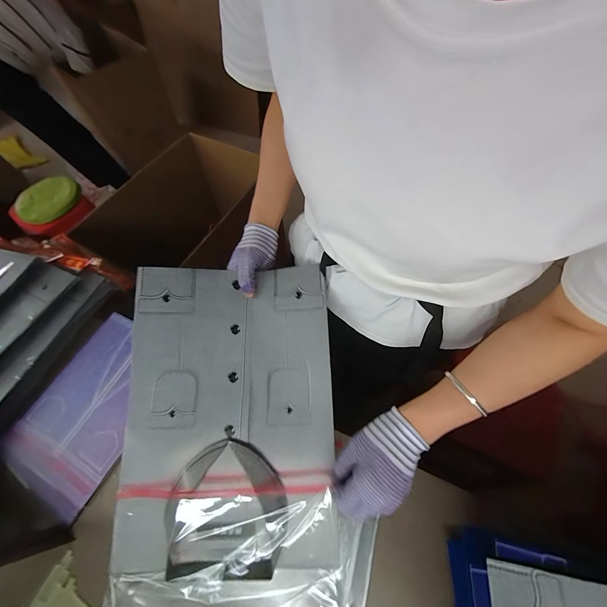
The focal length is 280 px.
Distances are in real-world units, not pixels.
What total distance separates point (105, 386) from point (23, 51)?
1705mm

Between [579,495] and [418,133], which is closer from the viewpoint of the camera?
[418,133]

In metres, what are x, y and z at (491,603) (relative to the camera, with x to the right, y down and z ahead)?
(0.192, 0.307, 0.283)

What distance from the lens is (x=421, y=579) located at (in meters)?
0.39

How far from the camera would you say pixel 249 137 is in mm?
1933

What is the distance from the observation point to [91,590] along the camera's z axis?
0.39m

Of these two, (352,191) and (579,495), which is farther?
(579,495)

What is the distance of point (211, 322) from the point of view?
41.3 cm

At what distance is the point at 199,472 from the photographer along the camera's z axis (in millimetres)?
352

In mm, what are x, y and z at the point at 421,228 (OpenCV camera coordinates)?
(94, -60, 221)

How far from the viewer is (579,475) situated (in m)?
1.03

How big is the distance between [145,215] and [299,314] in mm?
964

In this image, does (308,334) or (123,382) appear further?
(123,382)

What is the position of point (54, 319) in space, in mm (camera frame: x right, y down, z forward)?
(-469, 30, 521)

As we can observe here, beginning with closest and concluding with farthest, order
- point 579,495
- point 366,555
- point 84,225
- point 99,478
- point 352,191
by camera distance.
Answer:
1. point 352,191
2. point 366,555
3. point 99,478
4. point 84,225
5. point 579,495

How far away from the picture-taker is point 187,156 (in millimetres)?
1148

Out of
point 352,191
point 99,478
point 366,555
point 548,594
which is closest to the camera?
point 352,191

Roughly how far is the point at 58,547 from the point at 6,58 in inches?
71.72

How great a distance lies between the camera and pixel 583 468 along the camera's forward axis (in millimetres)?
1032

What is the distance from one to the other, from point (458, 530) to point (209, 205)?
1.33 meters

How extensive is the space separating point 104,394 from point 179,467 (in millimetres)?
276

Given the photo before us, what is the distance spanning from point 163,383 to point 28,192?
1.45 metres

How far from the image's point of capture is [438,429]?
317 millimetres
